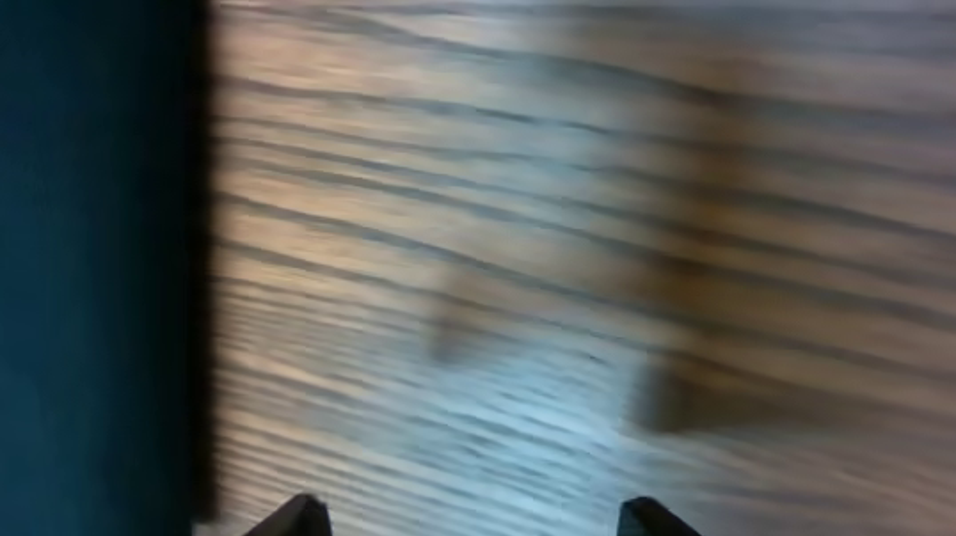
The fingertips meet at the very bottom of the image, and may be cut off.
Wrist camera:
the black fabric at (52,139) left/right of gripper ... Left.
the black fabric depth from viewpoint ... 10.4 centimeters.
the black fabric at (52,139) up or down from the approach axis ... Up.
